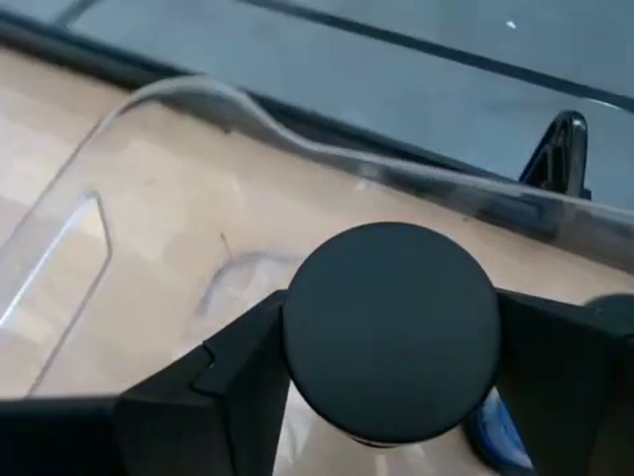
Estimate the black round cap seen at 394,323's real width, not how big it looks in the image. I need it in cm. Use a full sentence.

The span of the black round cap seen at 394,323 from edge to edge is 4.4 centimeters.

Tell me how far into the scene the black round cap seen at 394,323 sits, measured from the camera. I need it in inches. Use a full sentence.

The distance from the camera to the black round cap seen at 394,323 is 3.4 inches.

